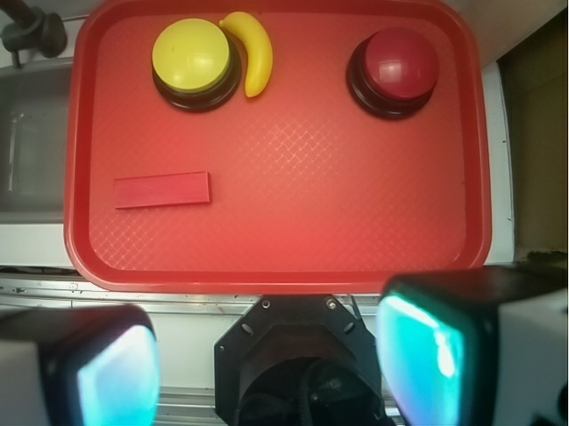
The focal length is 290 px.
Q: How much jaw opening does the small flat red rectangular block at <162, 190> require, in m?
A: Roughly 0.029 metres
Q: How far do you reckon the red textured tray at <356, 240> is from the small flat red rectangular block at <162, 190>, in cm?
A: Roughly 19.1 centimetres
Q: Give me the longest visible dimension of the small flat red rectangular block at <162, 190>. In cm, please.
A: Roughly 9.3 centimetres
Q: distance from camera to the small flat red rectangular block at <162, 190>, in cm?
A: Roughly 27.6 centimetres
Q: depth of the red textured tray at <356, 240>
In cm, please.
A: Roughly 28.3 centimetres
